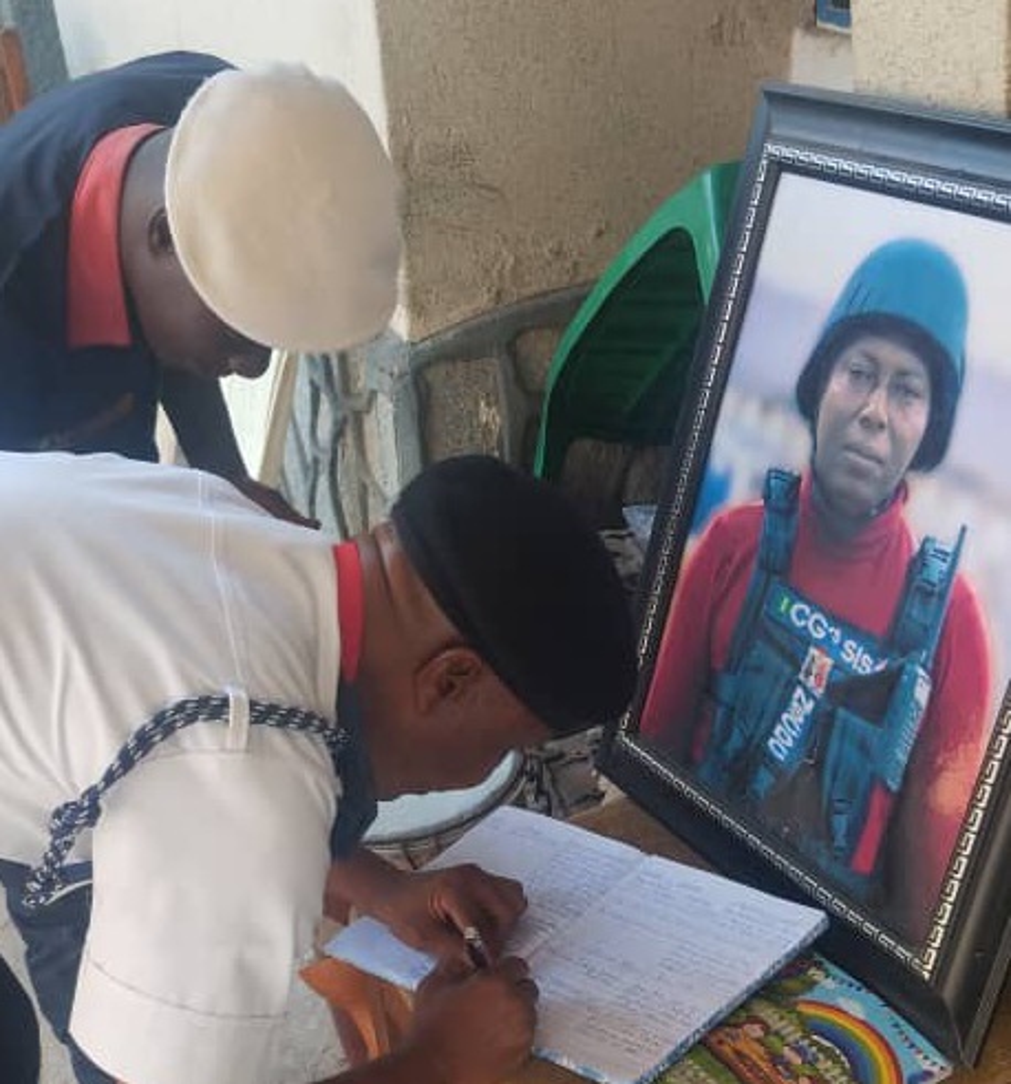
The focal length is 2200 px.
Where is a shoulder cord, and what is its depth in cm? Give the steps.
Location: (135, 753)
Opposite edges: (25, 884), (310, 711)
Size in pixels = sqrt((310 - 25)**2 + (884 - 711)**2) = 333 px
Real size ~ 22.6 cm
Depth = focal length * real size / size in pixels = 2200 * 22.6 / 333 = 149.3 cm
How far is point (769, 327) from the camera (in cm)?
188.0
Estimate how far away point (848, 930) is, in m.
1.717
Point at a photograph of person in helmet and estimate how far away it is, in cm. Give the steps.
Location: (839, 601)
Opposite edges: (833, 886), (879, 197)
Size in pixels = sqrt((879 - 833)**2 + (886 - 197)**2) = 691 px
Real size ~ 55.2 cm
Depth = focal length * real size / size in pixels = 2200 * 55.2 / 691 = 175.7 cm
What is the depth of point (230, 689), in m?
1.494
